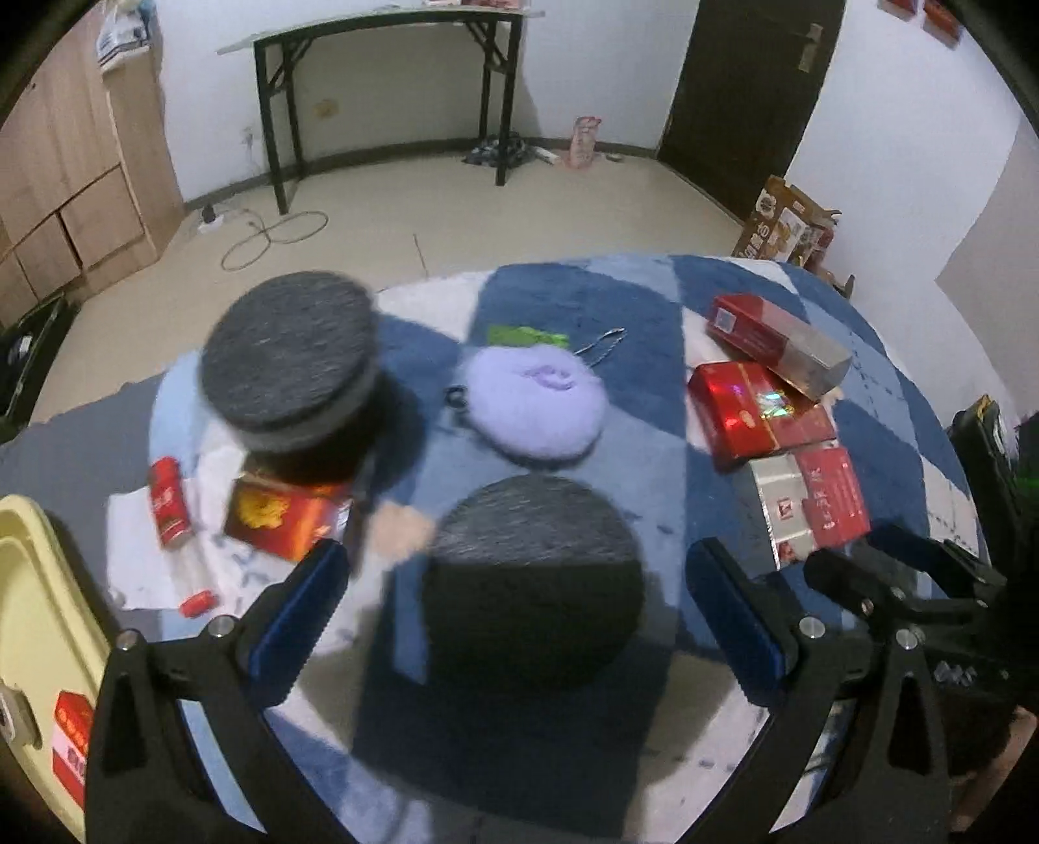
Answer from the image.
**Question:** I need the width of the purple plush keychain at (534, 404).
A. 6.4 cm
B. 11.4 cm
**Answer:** A

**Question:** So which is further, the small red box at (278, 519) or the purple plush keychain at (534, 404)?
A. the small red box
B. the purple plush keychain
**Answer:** B

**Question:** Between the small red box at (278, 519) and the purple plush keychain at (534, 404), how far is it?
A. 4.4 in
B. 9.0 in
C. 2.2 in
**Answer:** A

